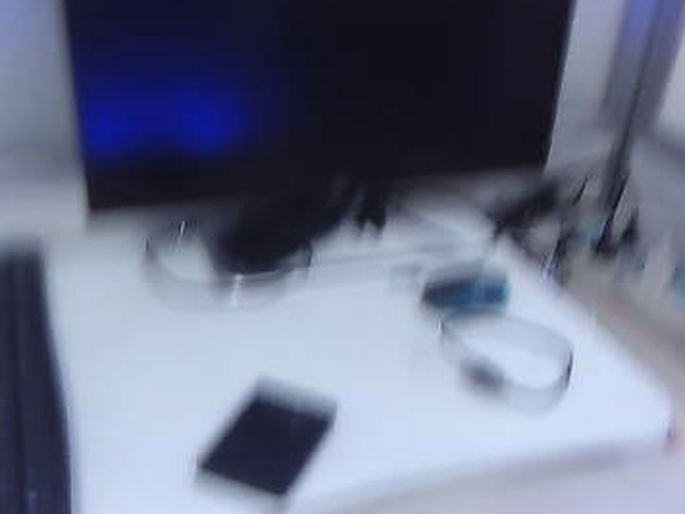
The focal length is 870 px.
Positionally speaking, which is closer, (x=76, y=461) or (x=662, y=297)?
(x=76, y=461)

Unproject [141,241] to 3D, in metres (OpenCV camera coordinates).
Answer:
(-0.235, -0.018, 1.028)

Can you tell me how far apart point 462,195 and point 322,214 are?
0.749ft

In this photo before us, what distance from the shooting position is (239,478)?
710mm

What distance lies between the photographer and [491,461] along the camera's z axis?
0.763 m

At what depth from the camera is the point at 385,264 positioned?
102.2cm

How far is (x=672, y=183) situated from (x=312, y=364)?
59.4cm

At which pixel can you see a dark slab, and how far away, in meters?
(268, 441), 0.746 meters

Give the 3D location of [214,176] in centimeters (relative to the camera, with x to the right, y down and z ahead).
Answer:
(-13.6, -8.6, 93.0)

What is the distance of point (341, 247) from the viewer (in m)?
1.050

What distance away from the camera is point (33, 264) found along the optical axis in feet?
3.068

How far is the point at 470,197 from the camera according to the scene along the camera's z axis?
3.902 feet

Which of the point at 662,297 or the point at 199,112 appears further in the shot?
the point at 662,297

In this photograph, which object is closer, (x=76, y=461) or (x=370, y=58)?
(x=76, y=461)

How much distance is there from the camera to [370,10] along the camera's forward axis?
88.7 cm

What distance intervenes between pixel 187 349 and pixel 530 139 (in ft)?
1.552

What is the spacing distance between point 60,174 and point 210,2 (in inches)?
11.19

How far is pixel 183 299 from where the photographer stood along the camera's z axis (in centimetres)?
93.4
